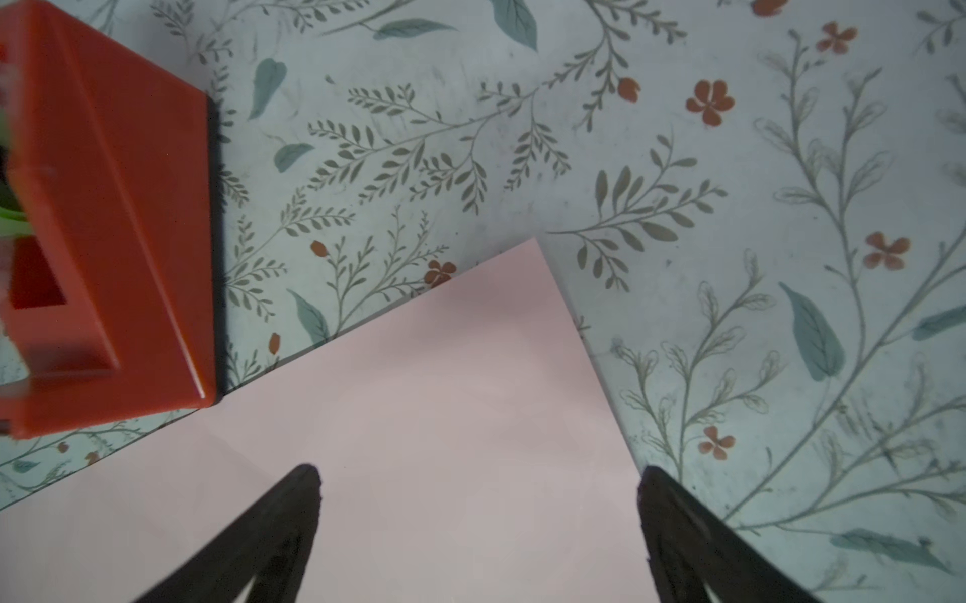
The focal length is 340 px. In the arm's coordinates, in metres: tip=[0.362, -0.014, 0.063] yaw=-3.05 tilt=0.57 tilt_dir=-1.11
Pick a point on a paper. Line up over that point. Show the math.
Paper: pixel (448, 415)
Where the gripper would land: (504, 425)
Error right in the image ≈ -0.026 m
Error up in the image ≈ 0.002 m
Image right, in the arm's axes = (cos(yaw), sin(yaw)) = (cos(-3.05), sin(-3.05)) = (-0.996, -0.091)
Image up, in the arm's axes = (-sin(yaw), cos(yaw)) = (0.091, -0.996)
Move = error right × image right + error up × image up = -0.026 × (-0.996, -0.091) + 0.002 × (0.091, -0.996) = (0.026, 0.000) m
Goal = tip + move = (0.362, -0.014) + (0.026, 0.000) = (0.388, -0.014) m
Distance to move = √(0.026² + 0.000²) = 0.026 m
Lined up to begin with (within 0.02 m)? 0.026 ≥ 0.02, so no
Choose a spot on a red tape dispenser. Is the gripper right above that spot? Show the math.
Red tape dispenser: pixel (105, 195)
Where the gripper would land: (504, 425)
Error right in the image ≈ -0.150 m
Error up in the image ≈ 0.088 m
Image right, in the arm's axes = (cos(yaw), sin(yaw)) = (cos(-3.05), sin(-3.05)) = (-0.996, -0.091)
Image up, in the arm's axes = (-sin(yaw), cos(yaw)) = (0.091, -0.996)
Move = error right × image right + error up × image up = -0.150 × (-0.996, -0.091) + 0.088 × (0.091, -0.996) = (0.157, -0.074) m
Goal = tip + move = (0.362, -0.014) + (0.157, -0.074) = (0.519, -0.088) m
Distance to move = √(0.157² + (-0.074)²) = 0.174 m
Lined up (within 0.02 m)? 0.174 ≥ 0.02, so no
